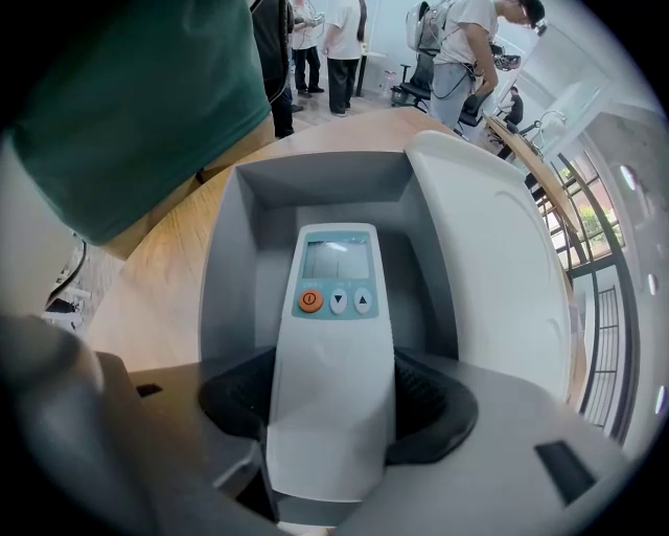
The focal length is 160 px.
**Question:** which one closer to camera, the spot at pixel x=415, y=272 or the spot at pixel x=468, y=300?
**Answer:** spot at pixel x=468, y=300

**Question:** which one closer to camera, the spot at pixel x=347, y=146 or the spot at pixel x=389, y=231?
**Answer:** spot at pixel x=389, y=231

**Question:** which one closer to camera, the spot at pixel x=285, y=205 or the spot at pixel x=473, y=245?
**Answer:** spot at pixel x=473, y=245

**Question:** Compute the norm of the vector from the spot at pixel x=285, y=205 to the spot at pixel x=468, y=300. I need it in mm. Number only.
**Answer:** 153

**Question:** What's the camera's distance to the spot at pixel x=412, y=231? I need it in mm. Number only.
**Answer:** 130

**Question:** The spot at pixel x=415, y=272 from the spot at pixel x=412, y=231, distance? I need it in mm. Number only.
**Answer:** 36

